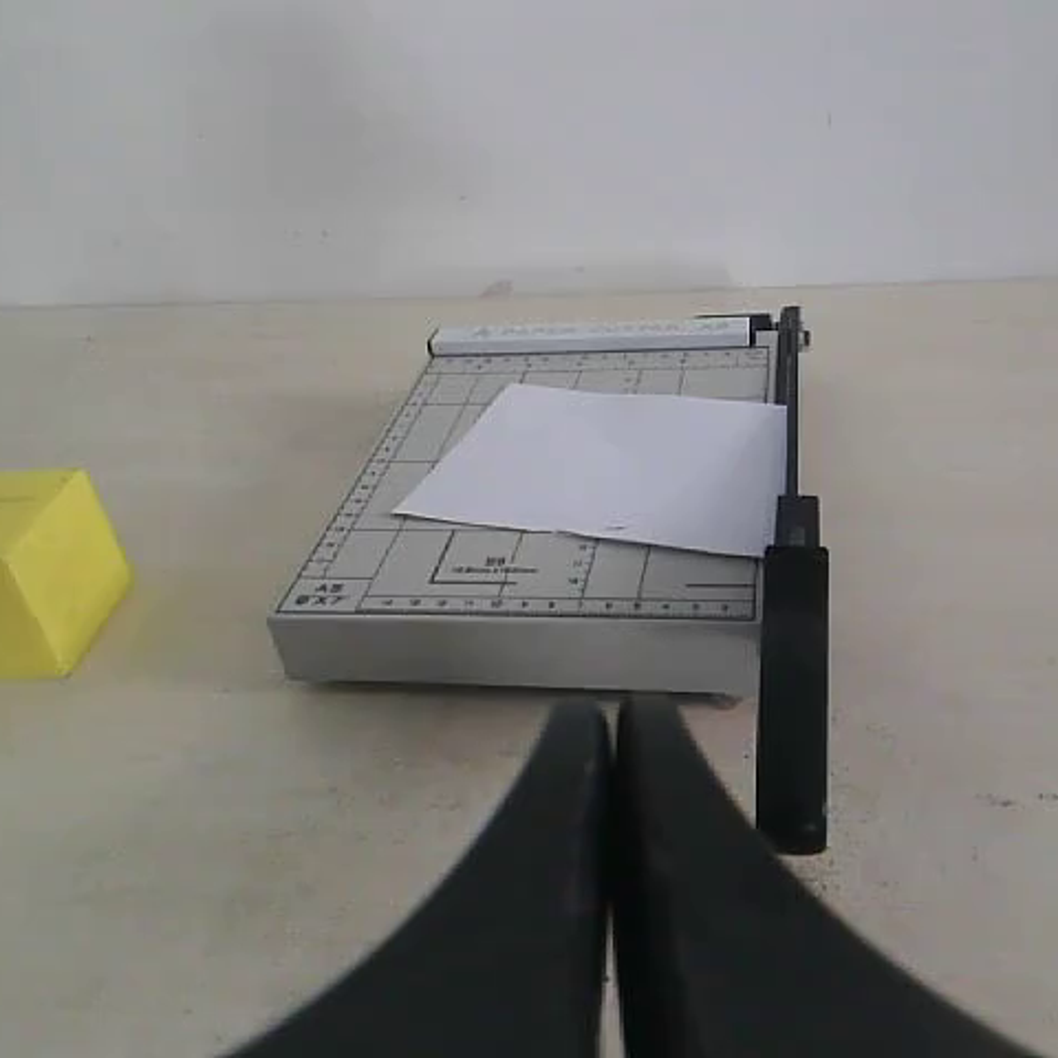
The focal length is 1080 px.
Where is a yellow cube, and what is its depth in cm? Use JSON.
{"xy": [18, 560], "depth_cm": 41.2}
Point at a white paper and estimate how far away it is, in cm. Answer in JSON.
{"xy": [675, 472], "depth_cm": 44.3}
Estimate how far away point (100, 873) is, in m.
0.353
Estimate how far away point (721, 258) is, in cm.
67.6
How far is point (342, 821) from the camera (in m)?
0.359
